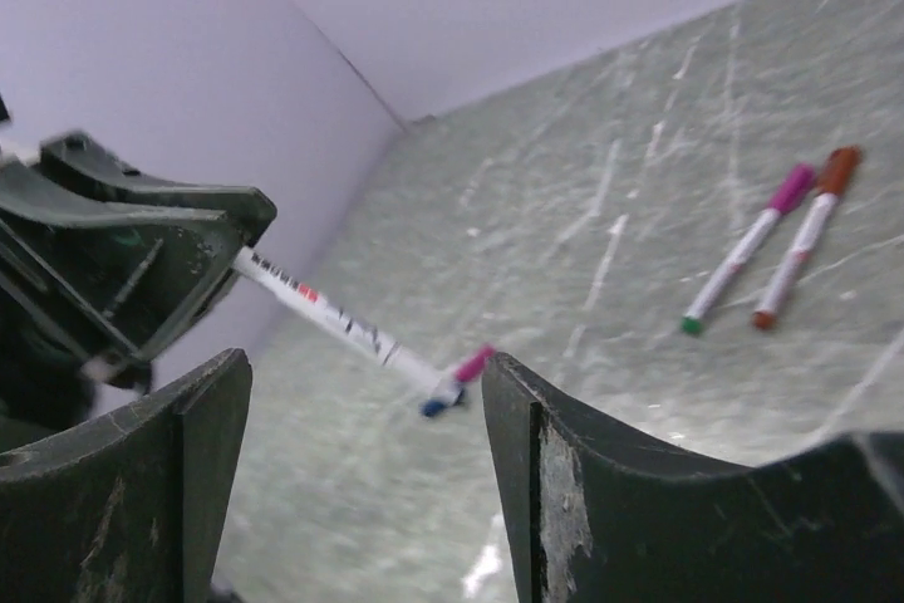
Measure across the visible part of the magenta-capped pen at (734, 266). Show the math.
True size ≈ 14.1 cm
Endpoints: (685, 331), (810, 167)
Size in the image = sqrt((810 - 685)^2 + (331 - 167)^2) = 206 px
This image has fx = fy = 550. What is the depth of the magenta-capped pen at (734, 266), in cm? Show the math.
Depth = focal length * true size / size in the image = 550 * 14.1 / 206 = 37.6 cm
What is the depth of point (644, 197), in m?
0.462
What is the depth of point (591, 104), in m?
0.601
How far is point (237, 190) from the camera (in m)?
0.198
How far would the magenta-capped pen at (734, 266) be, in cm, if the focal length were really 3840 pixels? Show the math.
Depth = focal length * true size / size in the image = 3840 * 14.1 / 206 = 262.8 cm
